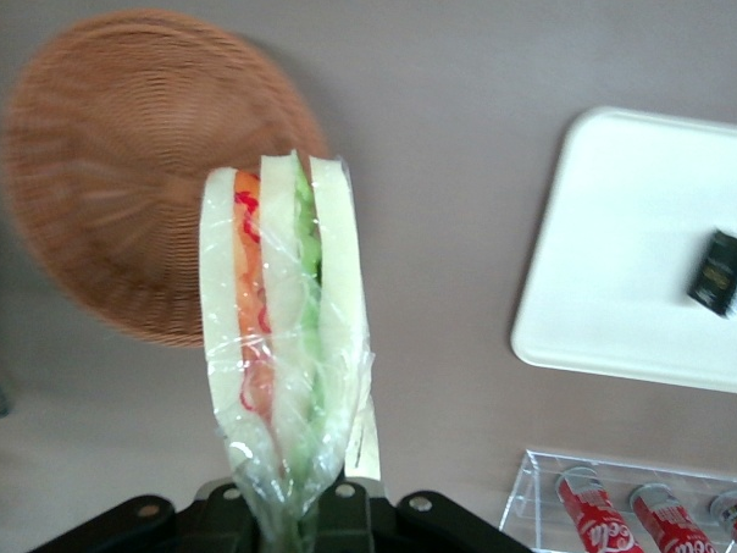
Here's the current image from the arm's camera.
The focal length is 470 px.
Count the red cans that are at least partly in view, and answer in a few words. three cans
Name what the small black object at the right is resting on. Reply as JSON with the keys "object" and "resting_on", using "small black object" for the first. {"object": "small black object", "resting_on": "white tray"}
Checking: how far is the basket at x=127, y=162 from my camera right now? 0.443 m
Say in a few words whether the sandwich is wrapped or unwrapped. wrapped in clear plastic
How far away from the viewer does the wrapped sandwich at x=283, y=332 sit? 0.130 m
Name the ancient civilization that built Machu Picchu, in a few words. the Inca
